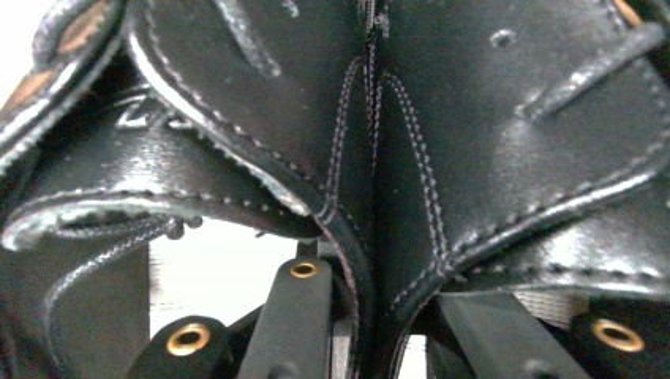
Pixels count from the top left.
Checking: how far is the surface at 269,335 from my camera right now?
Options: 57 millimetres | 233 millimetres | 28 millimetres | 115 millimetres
57 millimetres
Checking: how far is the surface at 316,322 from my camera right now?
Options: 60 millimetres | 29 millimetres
60 millimetres
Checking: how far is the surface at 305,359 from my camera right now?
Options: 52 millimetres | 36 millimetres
52 millimetres
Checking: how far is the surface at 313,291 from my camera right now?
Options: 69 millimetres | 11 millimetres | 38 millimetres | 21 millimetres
69 millimetres
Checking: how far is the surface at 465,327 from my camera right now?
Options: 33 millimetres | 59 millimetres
59 millimetres
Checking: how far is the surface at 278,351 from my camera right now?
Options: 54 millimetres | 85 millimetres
54 millimetres
